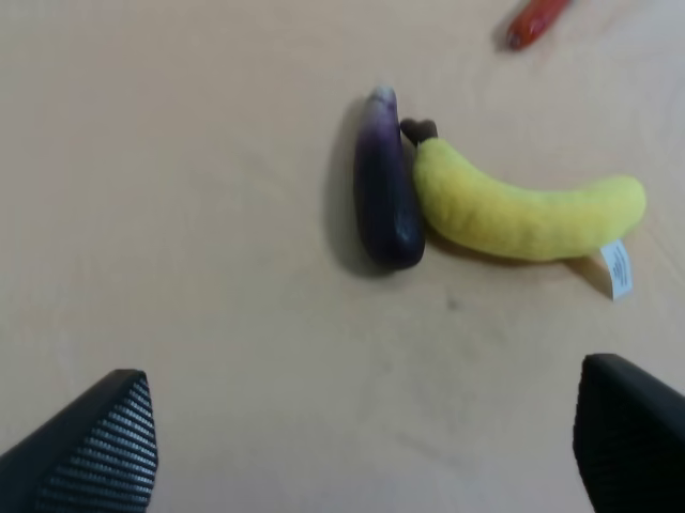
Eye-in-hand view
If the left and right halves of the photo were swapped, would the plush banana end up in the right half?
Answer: No.
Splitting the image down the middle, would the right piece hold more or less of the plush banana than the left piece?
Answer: More.
